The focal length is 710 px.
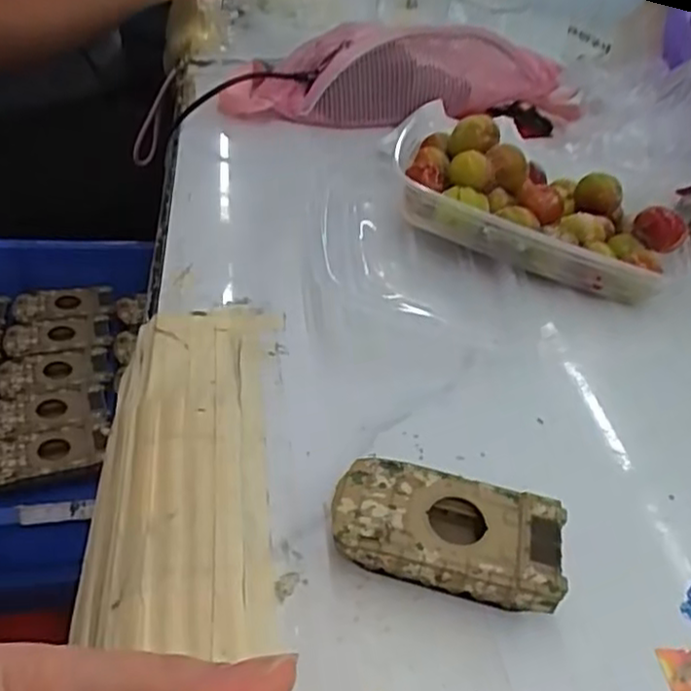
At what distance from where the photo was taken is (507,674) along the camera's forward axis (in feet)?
0.92

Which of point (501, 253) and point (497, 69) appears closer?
point (501, 253)

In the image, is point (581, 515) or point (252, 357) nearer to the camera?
point (581, 515)

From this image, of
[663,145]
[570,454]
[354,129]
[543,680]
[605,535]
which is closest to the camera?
[543,680]

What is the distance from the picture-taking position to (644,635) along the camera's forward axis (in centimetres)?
30.1

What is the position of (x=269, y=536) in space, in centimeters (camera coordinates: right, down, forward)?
(-3.4, 8.4, 31.4)

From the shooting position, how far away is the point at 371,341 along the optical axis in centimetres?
41.5

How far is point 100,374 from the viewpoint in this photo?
66.7cm

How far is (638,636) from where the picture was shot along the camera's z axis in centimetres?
29.9

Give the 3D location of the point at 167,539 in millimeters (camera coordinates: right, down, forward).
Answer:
(-75, 82, 302)

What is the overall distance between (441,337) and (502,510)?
0.444 ft

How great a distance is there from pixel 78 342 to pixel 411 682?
1.713 feet

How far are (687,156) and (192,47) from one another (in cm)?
49.1

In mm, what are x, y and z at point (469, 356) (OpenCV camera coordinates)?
(73, 7, 418)

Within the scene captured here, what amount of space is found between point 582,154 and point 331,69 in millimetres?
232

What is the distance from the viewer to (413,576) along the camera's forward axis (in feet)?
0.97

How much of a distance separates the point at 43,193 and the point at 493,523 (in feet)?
2.68

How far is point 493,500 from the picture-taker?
1.039 feet

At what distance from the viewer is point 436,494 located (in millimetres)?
316

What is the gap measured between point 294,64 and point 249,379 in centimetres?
36.9

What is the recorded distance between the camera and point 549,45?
126.4 cm

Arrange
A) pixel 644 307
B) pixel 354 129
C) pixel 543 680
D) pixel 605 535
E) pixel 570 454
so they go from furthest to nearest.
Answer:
pixel 354 129, pixel 644 307, pixel 570 454, pixel 605 535, pixel 543 680

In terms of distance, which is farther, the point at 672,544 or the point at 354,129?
the point at 354,129
